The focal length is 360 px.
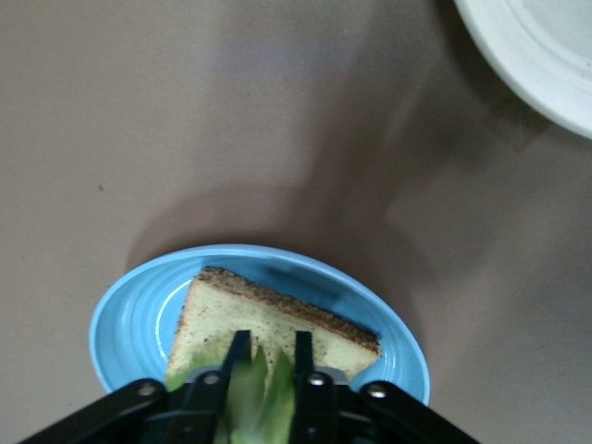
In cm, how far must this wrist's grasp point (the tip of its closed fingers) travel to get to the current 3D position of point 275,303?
2.7

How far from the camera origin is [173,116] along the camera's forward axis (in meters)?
0.161

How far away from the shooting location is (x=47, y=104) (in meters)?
0.166

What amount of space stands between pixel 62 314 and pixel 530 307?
0.284 meters

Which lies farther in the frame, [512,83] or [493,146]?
[493,146]

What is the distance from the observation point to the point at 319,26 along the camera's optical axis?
13.6 cm

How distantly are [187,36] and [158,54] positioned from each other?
15 mm

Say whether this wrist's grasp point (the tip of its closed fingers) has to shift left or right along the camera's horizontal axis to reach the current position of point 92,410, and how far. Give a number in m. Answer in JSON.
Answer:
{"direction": "left", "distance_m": 0.048}

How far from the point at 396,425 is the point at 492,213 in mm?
109

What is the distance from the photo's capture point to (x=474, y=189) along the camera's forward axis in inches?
6.22

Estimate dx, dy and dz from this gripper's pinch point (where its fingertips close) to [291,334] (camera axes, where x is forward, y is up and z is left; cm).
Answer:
(2.3, 0.2, -0.7)

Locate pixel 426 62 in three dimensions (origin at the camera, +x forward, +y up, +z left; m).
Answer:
(0.136, 0.061, -0.049)

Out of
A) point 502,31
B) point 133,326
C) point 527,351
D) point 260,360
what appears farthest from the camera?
point 133,326

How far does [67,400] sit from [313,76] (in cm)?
31.4

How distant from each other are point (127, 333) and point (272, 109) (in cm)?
17.0

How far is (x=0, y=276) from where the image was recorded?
226mm

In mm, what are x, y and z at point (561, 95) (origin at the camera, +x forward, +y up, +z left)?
(123, 44, -91)

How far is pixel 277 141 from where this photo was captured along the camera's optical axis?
161 mm

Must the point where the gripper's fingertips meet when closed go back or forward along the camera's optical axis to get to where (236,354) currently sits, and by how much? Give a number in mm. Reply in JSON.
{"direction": "back", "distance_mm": 26}

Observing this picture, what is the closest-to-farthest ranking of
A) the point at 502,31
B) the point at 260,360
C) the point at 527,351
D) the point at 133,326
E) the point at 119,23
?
the point at 502,31
the point at 119,23
the point at 260,360
the point at 527,351
the point at 133,326

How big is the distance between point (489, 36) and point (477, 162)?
0.052 m

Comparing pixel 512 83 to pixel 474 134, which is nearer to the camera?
pixel 512 83

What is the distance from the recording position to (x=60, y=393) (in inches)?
11.17

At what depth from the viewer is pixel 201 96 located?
0.508 feet

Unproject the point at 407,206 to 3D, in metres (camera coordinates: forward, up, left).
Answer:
(0.167, 0.008, -0.051)

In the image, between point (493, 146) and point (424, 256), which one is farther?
point (424, 256)

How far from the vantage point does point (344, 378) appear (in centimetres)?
12.9
